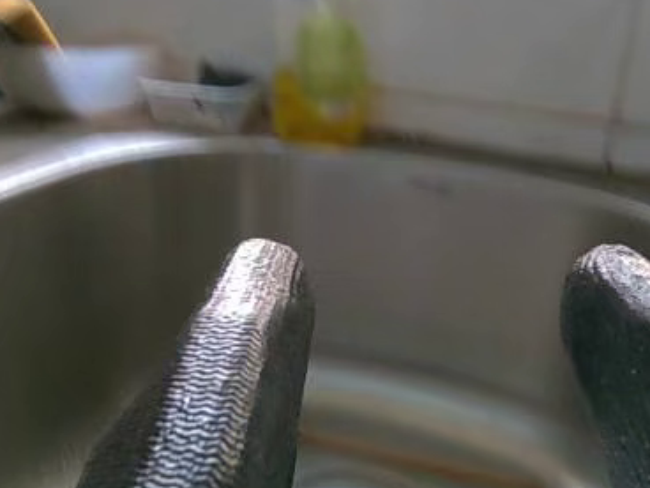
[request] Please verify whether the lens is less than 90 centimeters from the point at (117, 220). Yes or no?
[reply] Yes
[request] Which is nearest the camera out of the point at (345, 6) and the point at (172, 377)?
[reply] The point at (172, 377)
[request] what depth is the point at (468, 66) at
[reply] 53.3 centimeters
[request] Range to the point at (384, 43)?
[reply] 55.1 centimeters
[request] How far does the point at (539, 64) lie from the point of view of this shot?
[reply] 51.3 centimeters
